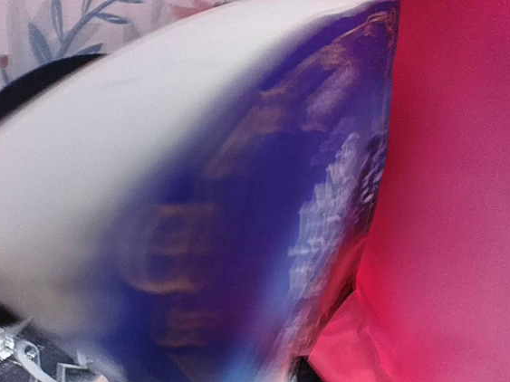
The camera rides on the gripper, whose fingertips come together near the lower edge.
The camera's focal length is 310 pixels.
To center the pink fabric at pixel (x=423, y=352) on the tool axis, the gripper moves 5.0 inches right and 2.6 inches down.
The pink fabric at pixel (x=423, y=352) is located 5.9 inches from the end effector's fingertips.
